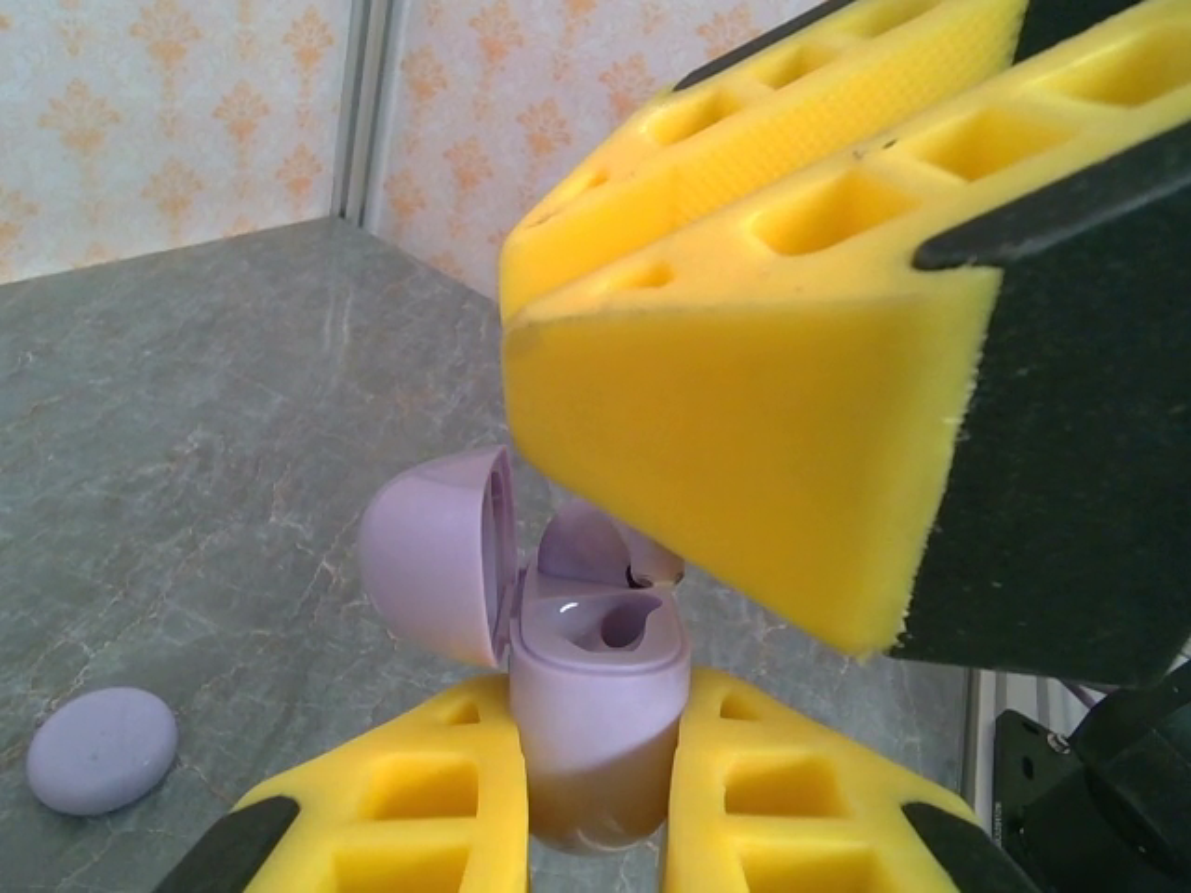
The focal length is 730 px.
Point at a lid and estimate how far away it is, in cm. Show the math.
Location: (440, 568)
Edges: (430, 461), (446, 656)
Apparent size = √((446 − 430)² + (656 − 461)²) = 196 px
Physical size ≈ 2.2 cm
Depth = focal length × physical size ÷ apparent size = 730 × 2.2 ÷ 196 = 8.2 cm
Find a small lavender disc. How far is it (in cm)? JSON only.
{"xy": [105, 748], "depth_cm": 27.9}
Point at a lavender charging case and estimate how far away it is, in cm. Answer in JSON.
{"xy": [598, 650], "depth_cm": 8.1}
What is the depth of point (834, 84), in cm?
7.3
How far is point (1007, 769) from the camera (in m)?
0.43
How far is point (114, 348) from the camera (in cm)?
49.7
